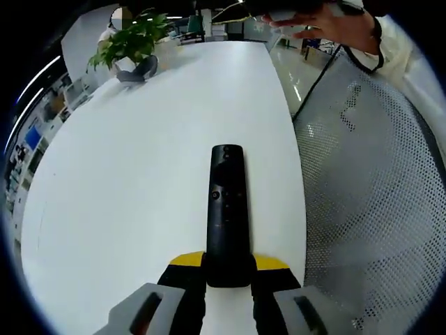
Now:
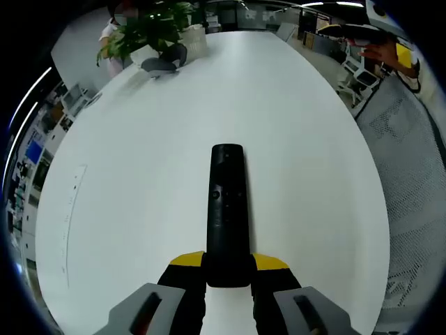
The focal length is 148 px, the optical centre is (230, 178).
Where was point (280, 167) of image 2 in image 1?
[157, 166]
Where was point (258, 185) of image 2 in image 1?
[135, 180]
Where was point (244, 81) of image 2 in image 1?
[182, 90]
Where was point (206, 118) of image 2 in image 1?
[133, 126]
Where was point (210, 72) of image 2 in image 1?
[163, 84]
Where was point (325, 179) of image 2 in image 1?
[197, 179]
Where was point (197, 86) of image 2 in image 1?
[146, 97]
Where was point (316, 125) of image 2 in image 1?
[221, 126]
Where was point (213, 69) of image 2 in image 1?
[168, 80]
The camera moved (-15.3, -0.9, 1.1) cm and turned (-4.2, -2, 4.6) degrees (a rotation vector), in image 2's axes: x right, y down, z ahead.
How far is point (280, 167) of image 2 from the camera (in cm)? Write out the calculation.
Match in image 1: (157, 166)
Lens distortion: too large to triangulate
Depth ≈ 17.1 cm
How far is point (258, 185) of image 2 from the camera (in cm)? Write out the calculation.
Match in image 1: (135, 180)
Lens distortion: too large to triangulate
Depth ≈ 16.4 cm
